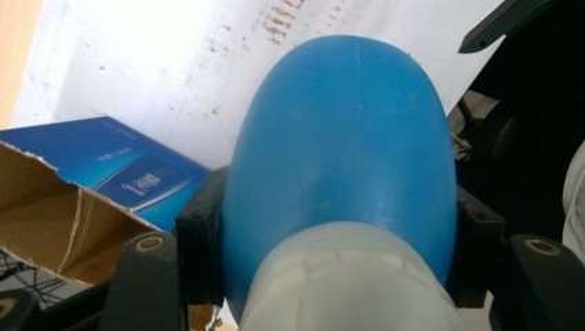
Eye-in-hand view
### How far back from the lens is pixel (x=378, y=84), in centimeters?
about 7.5 centimeters

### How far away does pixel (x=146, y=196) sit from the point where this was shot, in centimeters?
about 29.2 centimeters

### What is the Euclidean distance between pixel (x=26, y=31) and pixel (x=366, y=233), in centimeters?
about 51.1 centimeters

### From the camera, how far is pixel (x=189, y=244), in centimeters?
about 7.4 centimeters

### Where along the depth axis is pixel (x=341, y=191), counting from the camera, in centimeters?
about 6.7 centimeters

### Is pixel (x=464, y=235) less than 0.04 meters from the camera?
nope

